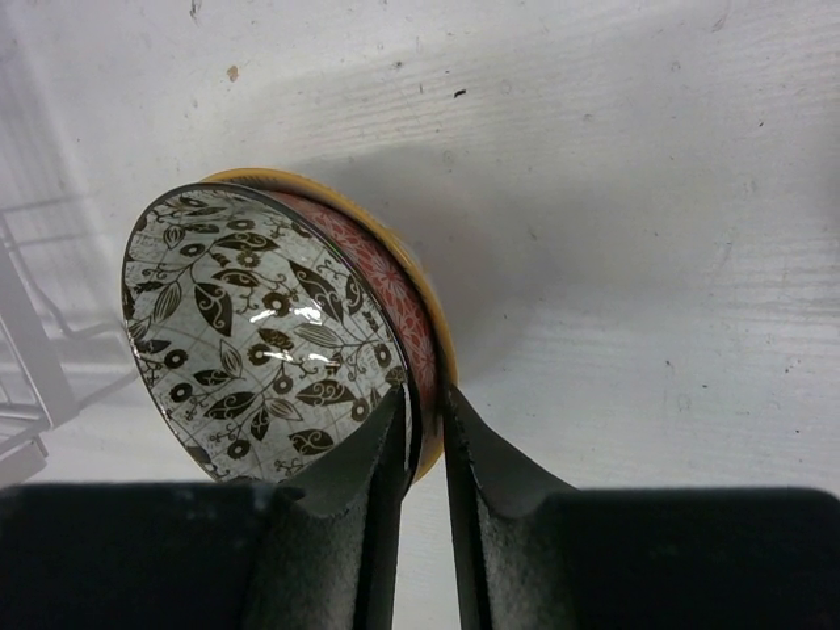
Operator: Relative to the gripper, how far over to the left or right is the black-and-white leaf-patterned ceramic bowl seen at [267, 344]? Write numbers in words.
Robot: Six centimetres to the left
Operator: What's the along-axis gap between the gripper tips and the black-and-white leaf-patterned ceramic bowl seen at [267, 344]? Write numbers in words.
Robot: Four centimetres
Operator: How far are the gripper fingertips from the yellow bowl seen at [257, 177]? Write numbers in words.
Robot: Eight centimetres
